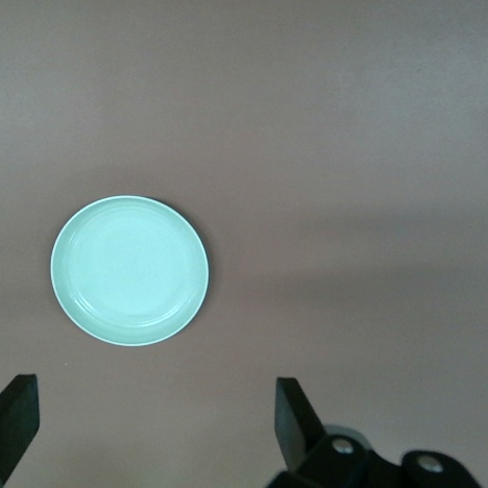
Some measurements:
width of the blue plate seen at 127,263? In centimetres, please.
Roughly 19.8 centimetres

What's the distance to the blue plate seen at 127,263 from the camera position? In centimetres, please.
Roughly 52.6 centimetres

